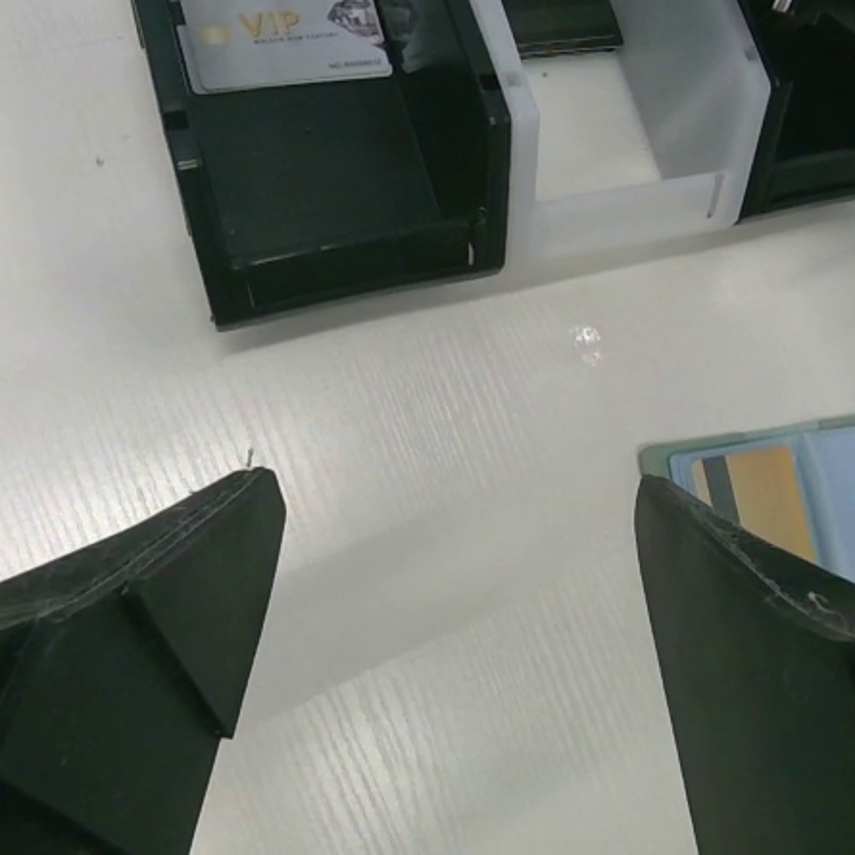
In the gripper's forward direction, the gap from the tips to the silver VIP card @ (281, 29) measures 26.2 cm.
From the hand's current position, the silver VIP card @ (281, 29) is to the left.
